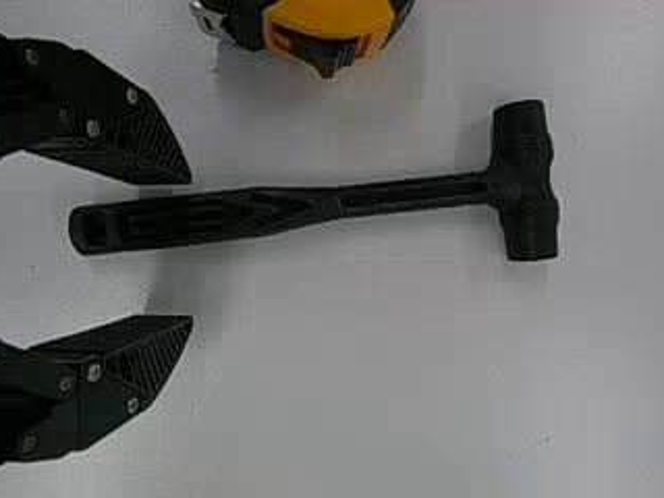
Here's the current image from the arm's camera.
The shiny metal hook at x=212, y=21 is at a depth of 0.174 metres.
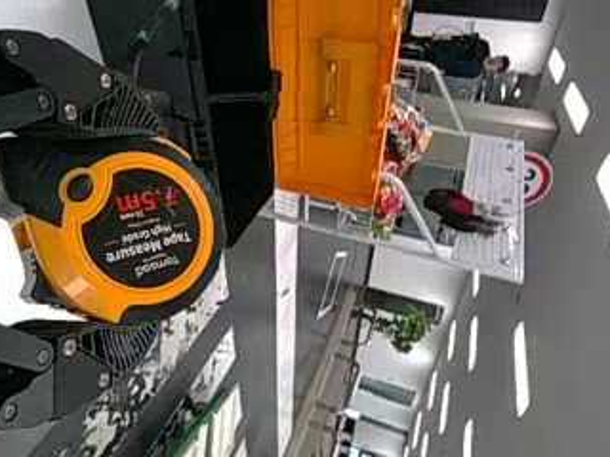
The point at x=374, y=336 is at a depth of 10.034 metres.
